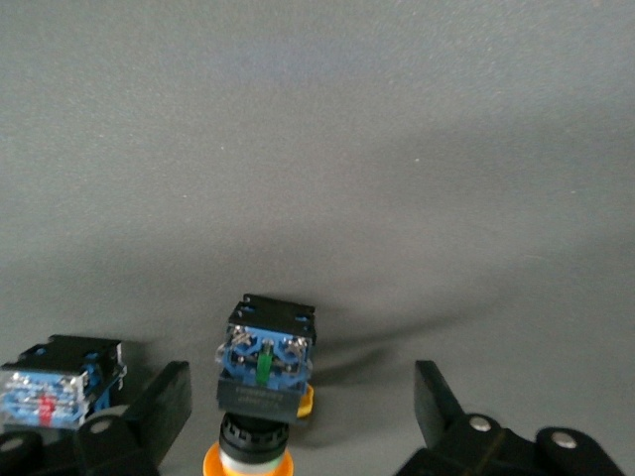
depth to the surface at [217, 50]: 144 millimetres
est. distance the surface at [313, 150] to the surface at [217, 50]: 52 millimetres
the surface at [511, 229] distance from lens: 158 millimetres
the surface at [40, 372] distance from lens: 152 millimetres
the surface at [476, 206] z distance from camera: 156 millimetres
